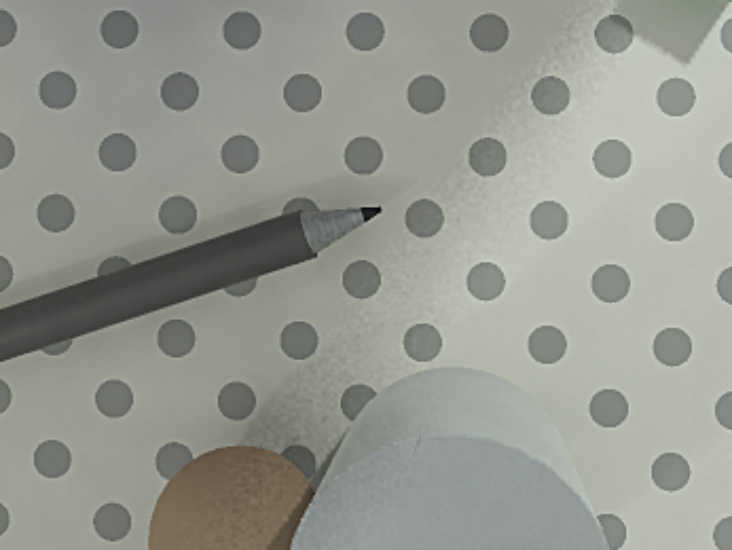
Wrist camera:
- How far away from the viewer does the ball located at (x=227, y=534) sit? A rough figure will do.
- About 216mm.
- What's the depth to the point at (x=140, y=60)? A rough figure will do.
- About 251mm.
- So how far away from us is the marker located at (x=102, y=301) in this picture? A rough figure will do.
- About 243mm.
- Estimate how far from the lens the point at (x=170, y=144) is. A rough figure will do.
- About 251mm.
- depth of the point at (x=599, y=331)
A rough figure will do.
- About 244mm.
